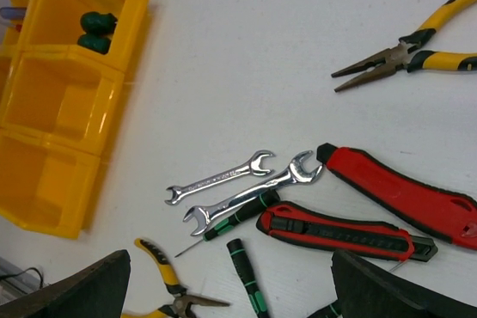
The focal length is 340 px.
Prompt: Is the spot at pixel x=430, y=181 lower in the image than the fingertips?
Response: No.

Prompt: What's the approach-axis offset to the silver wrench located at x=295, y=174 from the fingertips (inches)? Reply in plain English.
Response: The gripper's remaining advance to be level with the silver wrench located at x=295, y=174 is 6.7in.

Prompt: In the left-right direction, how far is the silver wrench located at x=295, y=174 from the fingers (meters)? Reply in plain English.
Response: Lining my fingers up with the silver wrench located at x=295, y=174 takes a sideways move of 0.066m to the right.

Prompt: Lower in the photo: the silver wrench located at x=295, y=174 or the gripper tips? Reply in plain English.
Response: In the photo, the gripper tips appear lower than the silver wrench located at x=295, y=174.

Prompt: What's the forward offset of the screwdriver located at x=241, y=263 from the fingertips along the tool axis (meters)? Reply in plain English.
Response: The remaining forward travel before the fingers are even with the screwdriver located at x=241, y=263 is 0.105m.

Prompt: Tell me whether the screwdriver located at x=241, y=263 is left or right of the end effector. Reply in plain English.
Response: To reach the screwdriver located at x=241, y=263, the hand has to go right.

